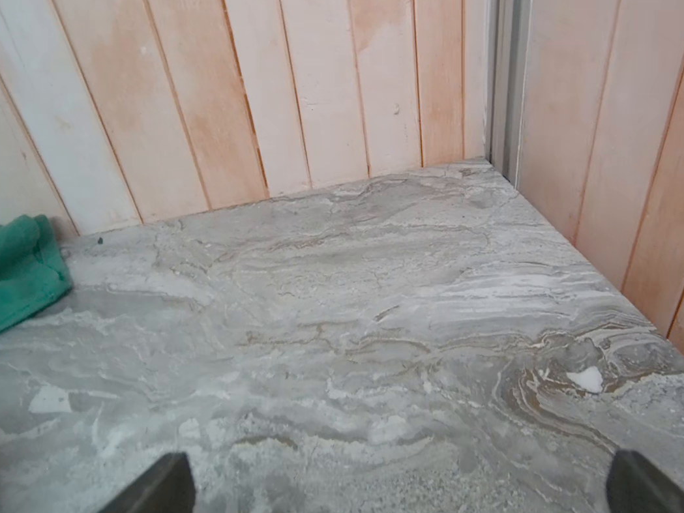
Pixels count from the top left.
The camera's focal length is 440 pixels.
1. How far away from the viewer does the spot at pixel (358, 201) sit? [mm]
472
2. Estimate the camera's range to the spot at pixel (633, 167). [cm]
30.9
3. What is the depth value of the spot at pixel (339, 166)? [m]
0.497
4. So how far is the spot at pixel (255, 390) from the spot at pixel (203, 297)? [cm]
11.6
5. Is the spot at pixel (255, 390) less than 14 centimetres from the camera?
nope
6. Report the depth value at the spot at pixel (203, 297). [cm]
39.3
